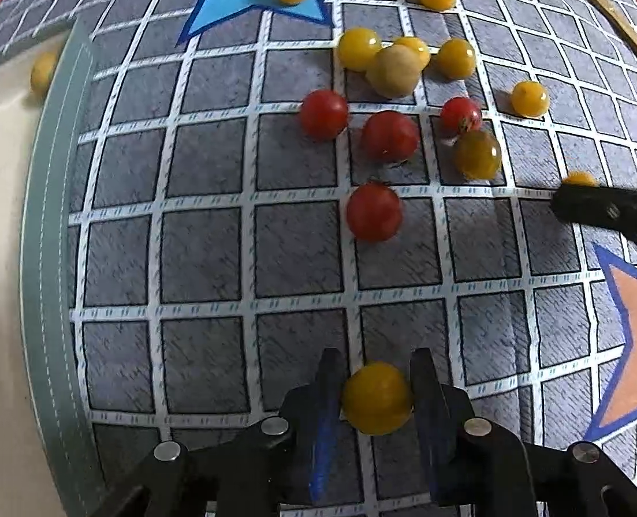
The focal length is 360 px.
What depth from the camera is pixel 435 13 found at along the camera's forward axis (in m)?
0.172

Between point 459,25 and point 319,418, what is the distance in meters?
0.217

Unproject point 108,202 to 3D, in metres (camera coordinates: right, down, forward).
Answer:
(-0.095, -0.025, 0.139)

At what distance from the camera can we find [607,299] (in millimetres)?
137

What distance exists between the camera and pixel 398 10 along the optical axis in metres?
0.171

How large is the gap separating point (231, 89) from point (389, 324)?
128 millimetres

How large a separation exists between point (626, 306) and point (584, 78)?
6.18 inches

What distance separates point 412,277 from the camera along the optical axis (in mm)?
137

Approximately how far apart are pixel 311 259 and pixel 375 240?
2.6 cm

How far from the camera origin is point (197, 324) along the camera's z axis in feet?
0.427

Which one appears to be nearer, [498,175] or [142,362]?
[142,362]

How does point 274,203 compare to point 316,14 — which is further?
point 316,14

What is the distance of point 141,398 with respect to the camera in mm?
123

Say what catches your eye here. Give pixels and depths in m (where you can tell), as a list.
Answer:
- yellow tomato (376, 399): 0.107 m
- red tomato (373, 213): 0.125 m
- grey checked cloth (212, 277): 0.134 m
- small tan fruit (43, 68)

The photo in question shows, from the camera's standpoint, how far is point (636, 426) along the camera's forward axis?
121 millimetres

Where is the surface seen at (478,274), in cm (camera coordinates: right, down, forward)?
(6.6, 0.7, 13.7)

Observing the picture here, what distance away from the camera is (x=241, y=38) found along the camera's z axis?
16.1cm

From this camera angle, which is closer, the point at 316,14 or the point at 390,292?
the point at 390,292
